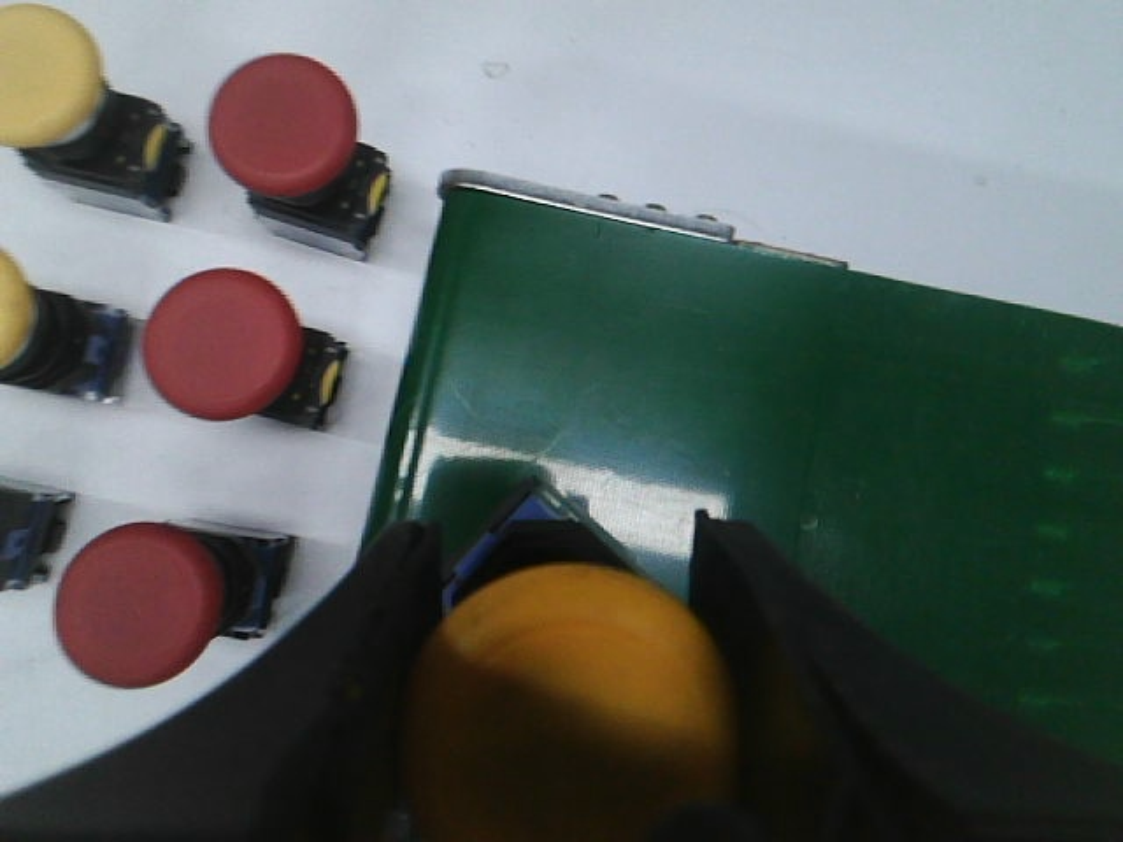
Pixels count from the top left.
The red button at (283, 113) is approximately 3.7 cm in width.
The Euclidean distance from the yellow button at (53, 86) to the red button at (283, 113) measures 5.7 cm.
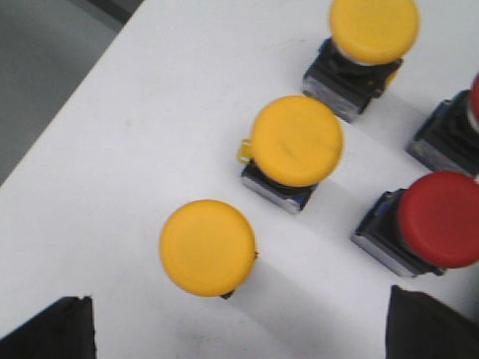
The yellow button at (207, 238) is approximately 3.8 cm in width.
The Euclidean distance from the yellow button at (207, 238) to the red button at (448, 215) measures 9.5 cm.
